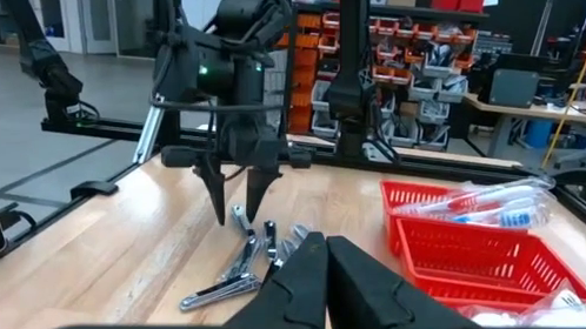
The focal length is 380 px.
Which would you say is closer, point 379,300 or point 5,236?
point 379,300

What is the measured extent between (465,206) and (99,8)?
17.534 ft

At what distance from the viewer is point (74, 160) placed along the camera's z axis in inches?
102.98

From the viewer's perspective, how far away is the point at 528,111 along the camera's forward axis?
203.6cm

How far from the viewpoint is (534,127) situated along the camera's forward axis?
353.7 centimetres

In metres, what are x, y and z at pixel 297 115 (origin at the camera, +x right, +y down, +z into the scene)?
(0.028, -0.342, 2.715)

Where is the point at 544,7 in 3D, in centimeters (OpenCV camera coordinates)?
(242.2, -151.2, 373.6)

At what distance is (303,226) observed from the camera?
491mm

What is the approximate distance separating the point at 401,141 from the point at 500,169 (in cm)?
159.7

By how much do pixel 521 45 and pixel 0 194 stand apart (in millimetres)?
4483

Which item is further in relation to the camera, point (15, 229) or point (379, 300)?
point (15, 229)

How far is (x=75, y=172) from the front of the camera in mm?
2488

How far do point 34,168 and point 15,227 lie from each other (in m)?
2.415

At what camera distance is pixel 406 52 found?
2.156m

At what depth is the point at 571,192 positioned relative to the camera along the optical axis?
2.155 ft

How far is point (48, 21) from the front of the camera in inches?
181.37

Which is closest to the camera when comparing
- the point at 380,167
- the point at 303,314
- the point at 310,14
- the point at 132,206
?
the point at 303,314

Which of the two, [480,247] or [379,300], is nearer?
[379,300]

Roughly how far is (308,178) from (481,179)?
0.319 metres

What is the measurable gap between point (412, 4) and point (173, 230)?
6.914ft

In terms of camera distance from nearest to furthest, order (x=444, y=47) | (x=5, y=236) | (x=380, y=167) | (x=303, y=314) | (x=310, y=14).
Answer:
(x=303, y=314)
(x=5, y=236)
(x=380, y=167)
(x=444, y=47)
(x=310, y=14)

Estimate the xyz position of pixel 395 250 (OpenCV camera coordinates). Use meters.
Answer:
(0.120, 0.101, 0.440)

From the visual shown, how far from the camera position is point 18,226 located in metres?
0.425
